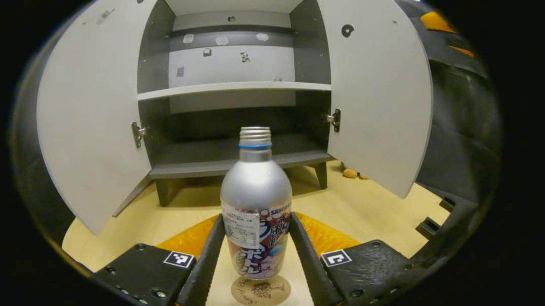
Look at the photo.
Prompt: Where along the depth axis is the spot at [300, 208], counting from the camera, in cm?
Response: It's 36.7 centimetres away.

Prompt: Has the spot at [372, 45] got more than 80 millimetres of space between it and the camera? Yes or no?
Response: yes

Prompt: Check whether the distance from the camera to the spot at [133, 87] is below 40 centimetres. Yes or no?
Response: yes

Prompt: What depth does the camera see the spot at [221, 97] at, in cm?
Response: Somewhere near 49.4 centimetres.

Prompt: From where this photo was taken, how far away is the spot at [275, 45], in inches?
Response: Maybe 19.5 inches.

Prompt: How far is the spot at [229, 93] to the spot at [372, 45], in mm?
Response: ~454 millimetres

